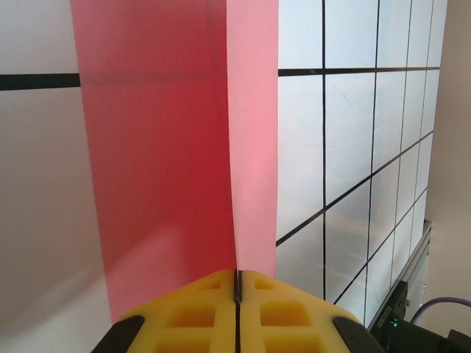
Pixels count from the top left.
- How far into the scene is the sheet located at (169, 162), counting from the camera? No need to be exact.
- About 115 mm.
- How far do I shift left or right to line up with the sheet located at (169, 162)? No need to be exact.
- Probably 27 mm to the left.
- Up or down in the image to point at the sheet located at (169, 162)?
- I'd say up.
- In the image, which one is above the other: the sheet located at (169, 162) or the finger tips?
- The sheet located at (169, 162) appears above the finger tips in the image.
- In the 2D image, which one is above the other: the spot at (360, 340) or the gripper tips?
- The gripper tips appear above the spot at (360, 340) in the 2D image.
